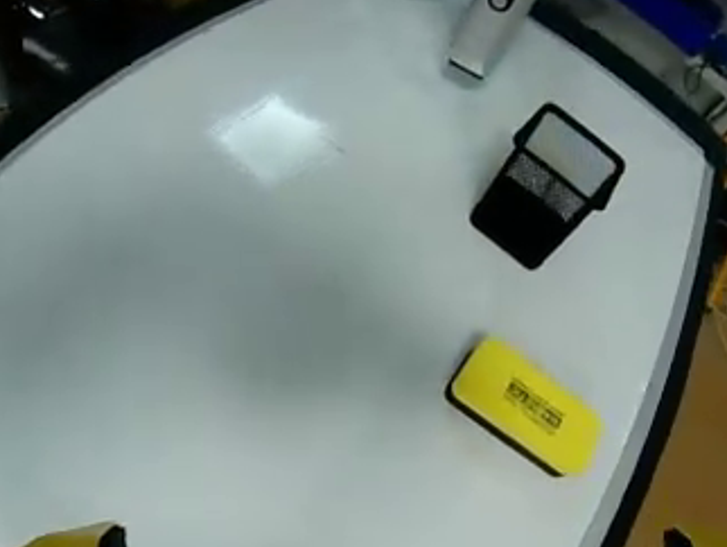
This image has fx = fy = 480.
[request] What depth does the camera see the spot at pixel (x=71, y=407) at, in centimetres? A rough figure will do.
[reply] approximately 26 cm
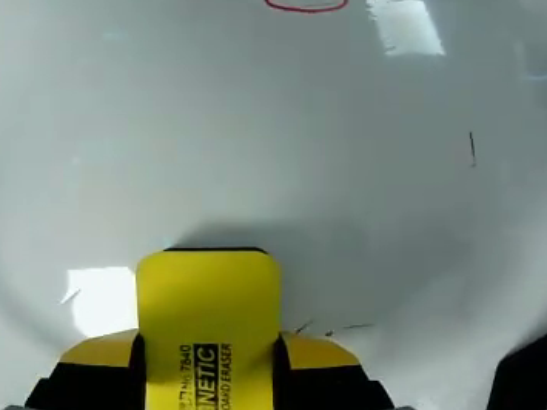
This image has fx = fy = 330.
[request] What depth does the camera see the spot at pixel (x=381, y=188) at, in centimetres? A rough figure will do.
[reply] approximately 14 cm
